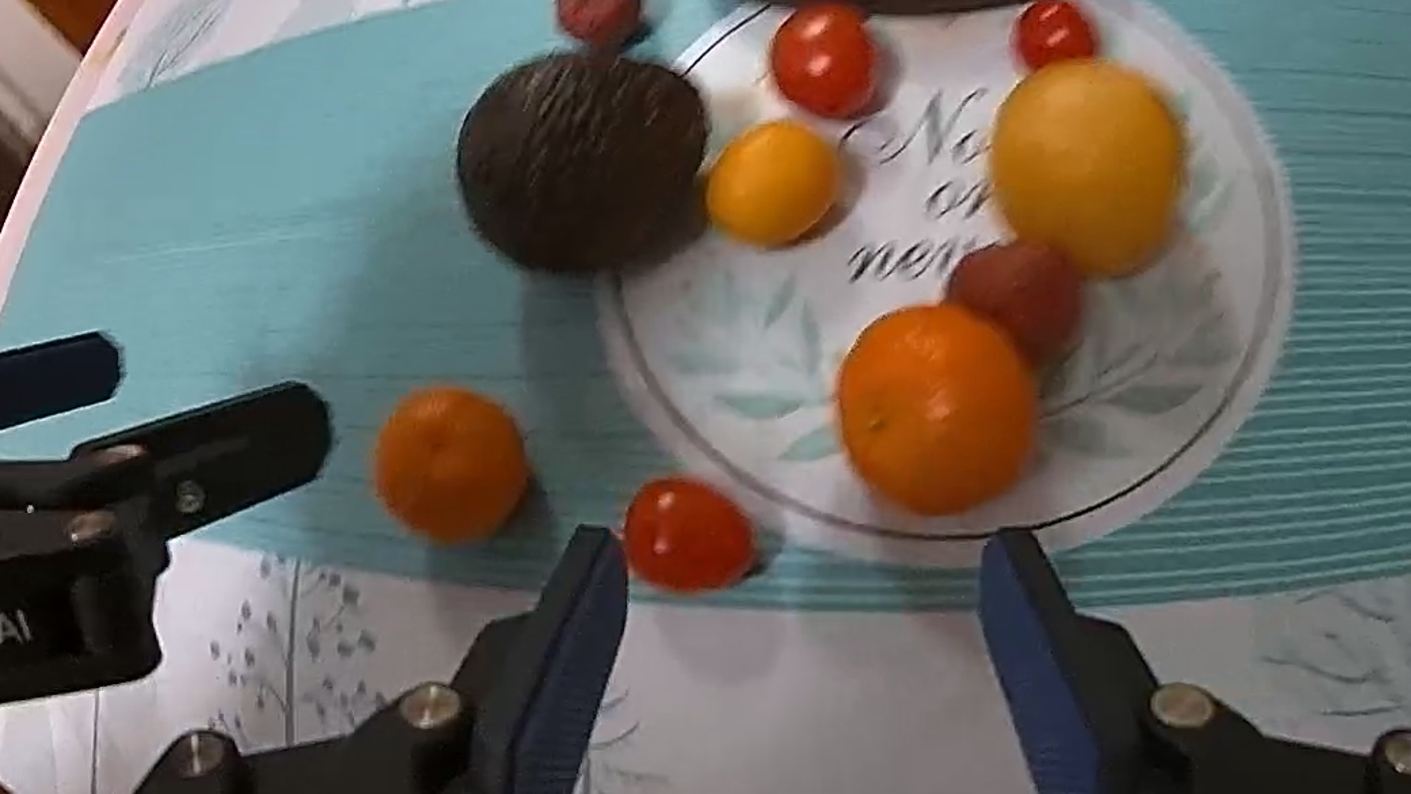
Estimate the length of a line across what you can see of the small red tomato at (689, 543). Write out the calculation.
True span ≈ 2.6 cm
Opposite edges: (689, 479), (689, 592)
Apparent span = 592 - 479 = 113 px
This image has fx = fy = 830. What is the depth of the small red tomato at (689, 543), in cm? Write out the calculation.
Depth = focal length · true span / apparent span = 830 · 2.6 / 113 = 19.1 cm
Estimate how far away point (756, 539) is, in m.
0.196
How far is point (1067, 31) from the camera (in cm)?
22.0
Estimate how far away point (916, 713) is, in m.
0.173
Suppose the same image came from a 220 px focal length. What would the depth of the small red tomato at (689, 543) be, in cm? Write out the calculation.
Depth = focal length · true span / apparent span = 220 · 2.6 / 113 = 5.1 cm
